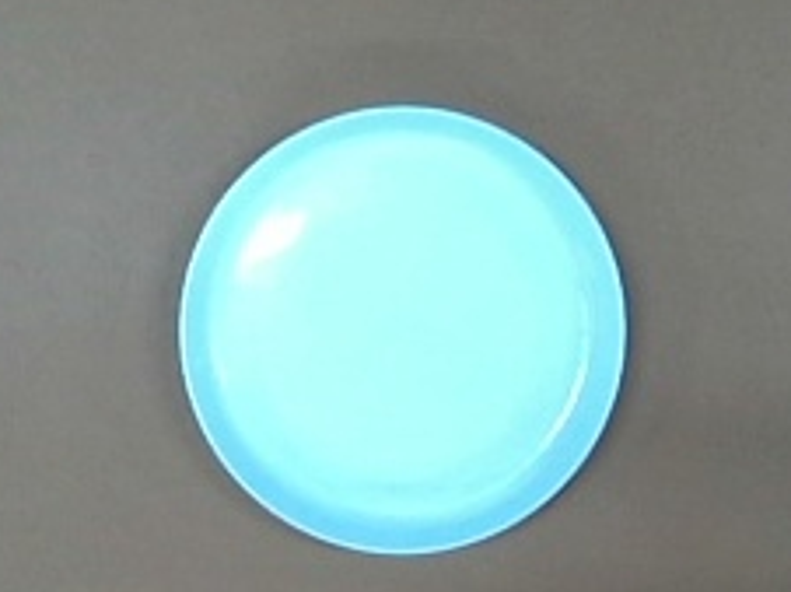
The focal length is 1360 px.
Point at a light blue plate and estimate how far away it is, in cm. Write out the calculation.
Position in the image: (400, 317)
Opposite edges: (245, 487), (560, 173)
Size in pixels = √((560 - 245)² + (487 - 173)²) = 445 px
Real size ≈ 18.6 cm
Distance = focal length × real size / size in pixels = 1360 × 18.6 / 445 = 56.8 cm
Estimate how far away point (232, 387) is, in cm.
57.9
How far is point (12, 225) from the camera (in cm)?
57.8
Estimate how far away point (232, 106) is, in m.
0.571
